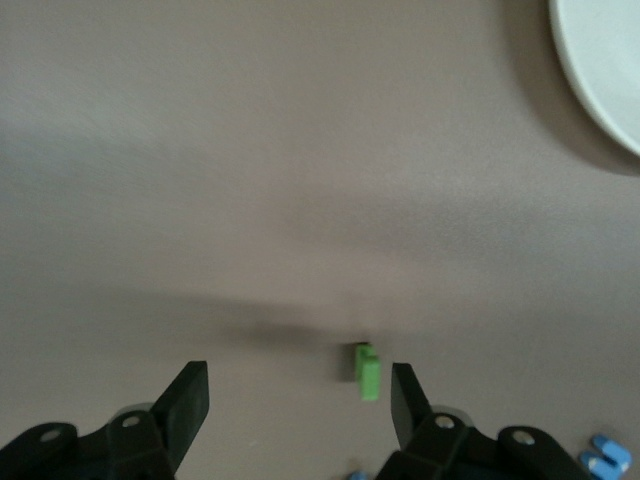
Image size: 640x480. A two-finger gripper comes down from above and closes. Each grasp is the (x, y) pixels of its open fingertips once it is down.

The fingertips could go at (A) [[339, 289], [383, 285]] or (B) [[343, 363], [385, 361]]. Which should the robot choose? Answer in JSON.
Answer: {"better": "B", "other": "misses"}

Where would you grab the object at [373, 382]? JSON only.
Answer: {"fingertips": [[336, 366], [392, 365]]}

